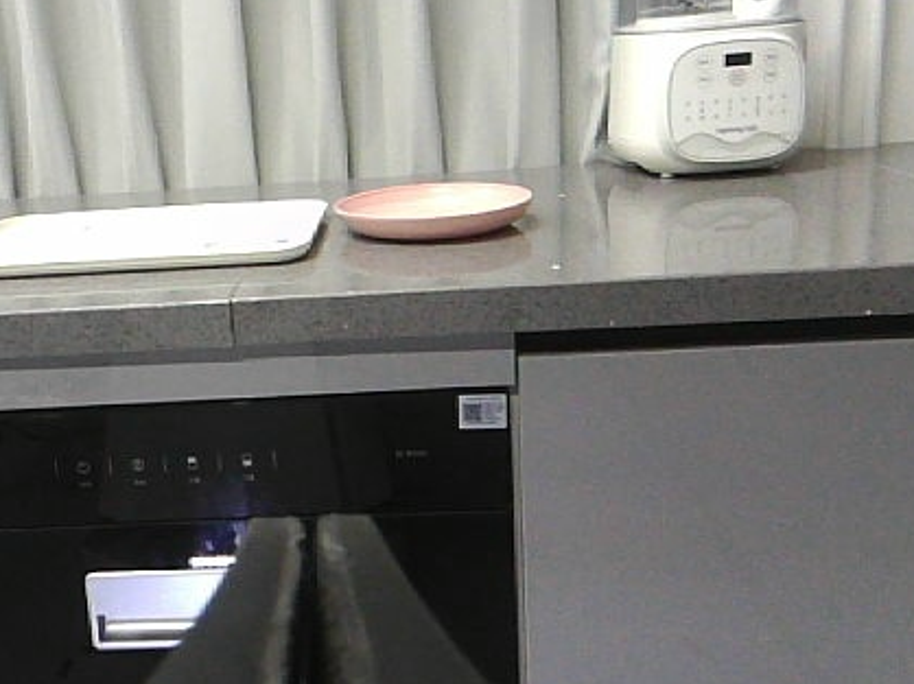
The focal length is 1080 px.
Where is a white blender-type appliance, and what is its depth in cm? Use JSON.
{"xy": [709, 27], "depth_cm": 121.6}
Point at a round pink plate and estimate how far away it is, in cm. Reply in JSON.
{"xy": [372, 219], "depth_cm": 102.6}
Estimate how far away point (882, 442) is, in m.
0.875
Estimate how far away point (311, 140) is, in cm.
148.1
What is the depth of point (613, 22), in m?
1.381
